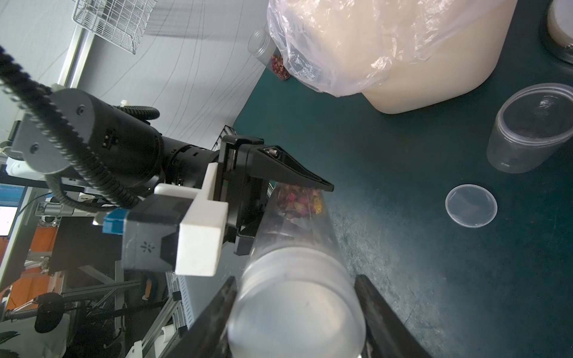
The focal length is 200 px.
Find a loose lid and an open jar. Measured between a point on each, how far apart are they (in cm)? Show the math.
Loose lid: pixel (471, 204), depth ~ 28.1 cm
Open jar: pixel (531, 131), depth ~ 19.6 cm
Gap across the image ~ 8.1 cm
Depth gap = 28.1 - 19.6 = 8.5 cm
Total distance = sqrt(gap across the image**2 + depth gap**2) = sqrt(8.1**2 + 8.5**2) = 11.7 cm
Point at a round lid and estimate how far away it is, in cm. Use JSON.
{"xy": [294, 322], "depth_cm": 7.0}
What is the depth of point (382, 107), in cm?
34.9
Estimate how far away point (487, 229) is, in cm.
26.9
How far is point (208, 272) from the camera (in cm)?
11.9
